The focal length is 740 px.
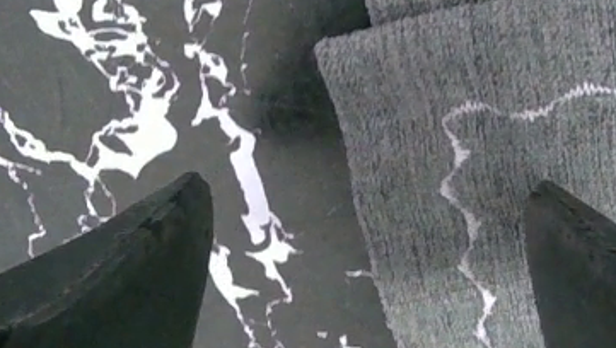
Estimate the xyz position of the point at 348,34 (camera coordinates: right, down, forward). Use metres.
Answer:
(0.008, -0.028, 0.146)

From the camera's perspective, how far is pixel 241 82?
15.8 cm

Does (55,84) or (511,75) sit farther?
(55,84)

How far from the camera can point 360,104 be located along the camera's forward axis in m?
0.153

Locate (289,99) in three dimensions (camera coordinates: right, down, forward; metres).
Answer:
(-0.004, -0.016, 0.157)

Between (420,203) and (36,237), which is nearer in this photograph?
(420,203)

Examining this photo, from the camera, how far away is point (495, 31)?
13.7 cm

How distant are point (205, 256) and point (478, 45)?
6.7 centimetres

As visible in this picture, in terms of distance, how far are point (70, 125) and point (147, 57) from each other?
0.028 meters

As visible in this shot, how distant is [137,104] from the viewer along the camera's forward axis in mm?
168

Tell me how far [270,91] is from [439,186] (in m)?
0.041

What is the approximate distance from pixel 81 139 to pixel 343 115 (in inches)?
2.51

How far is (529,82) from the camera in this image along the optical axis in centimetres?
14.0

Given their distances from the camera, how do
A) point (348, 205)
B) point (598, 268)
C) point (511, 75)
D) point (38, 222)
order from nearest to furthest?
point (598, 268) < point (511, 75) < point (348, 205) < point (38, 222)

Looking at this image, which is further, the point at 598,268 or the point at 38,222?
the point at 38,222

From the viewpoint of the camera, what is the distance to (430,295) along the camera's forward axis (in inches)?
6.72

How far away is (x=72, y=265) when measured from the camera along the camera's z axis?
0.101 metres

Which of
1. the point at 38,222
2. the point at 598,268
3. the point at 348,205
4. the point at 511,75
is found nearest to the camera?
the point at 598,268

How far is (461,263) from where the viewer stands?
16.4 centimetres

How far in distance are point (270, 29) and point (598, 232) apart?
76 millimetres

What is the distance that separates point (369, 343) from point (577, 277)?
0.082 m

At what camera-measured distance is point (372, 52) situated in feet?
0.479

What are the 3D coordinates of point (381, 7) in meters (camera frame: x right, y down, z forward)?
(0.015, -0.033, 0.142)
